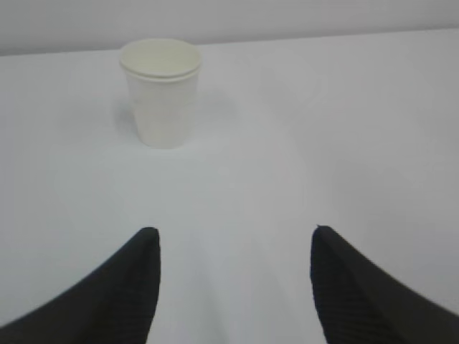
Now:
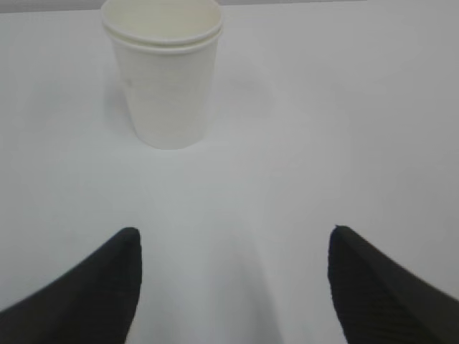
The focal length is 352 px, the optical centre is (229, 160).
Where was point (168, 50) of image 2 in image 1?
[166, 80]
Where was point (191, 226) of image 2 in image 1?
[184, 200]
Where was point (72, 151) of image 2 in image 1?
[93, 153]
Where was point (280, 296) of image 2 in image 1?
[244, 238]
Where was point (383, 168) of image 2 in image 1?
[319, 159]
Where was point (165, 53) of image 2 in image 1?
[164, 82]
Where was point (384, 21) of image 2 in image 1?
[330, 52]
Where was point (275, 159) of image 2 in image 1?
[243, 155]
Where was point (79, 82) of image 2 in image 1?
[93, 104]
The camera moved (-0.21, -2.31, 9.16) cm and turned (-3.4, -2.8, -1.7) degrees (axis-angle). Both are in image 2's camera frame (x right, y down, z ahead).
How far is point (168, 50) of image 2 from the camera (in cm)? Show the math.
In image 1: (166, 80)
Lens distortion: small
With the camera's turn undone = (166, 80) rotated by (3.4, 2.8, 1.7) degrees = (186, 57)
Disparity in x = 186 - 168 = 18 px
Pixels from centre = 186 - 229 = -43 px
Depth = (focal length * move right - pixels from centre * move ahead) / disparity = (352 * (-0.21) - (-43) * 9.16) / 18 = (-73.92 - (-393.88)) / 18 = 319.96 / 18 = 17.8 cm
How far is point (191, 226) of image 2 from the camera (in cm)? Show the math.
In image 1: (184, 200)
Lens distortion: small
With the camera's turn undone = (184, 200) rotated by (3.4, 2.8, 1.7) degrees = (201, 178)
Disparity in y = 178 - 226 = -48 px
Pixels from centre = 178 - 160 = 18 px
Depth = (focal length * move down - pixels from centre * move ahead) / disparity = (352 * (-2.31) - 18 * 9.16) / (-48) = (-813.12 - 164.88) / (-48) = -978 / (-48) = 20.4 cm
